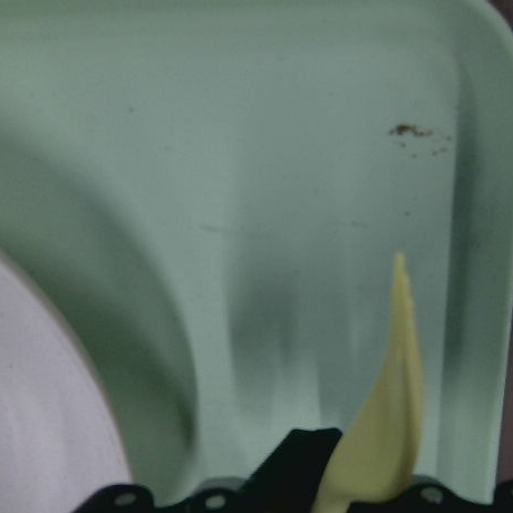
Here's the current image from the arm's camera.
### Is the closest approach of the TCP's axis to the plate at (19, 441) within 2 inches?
No

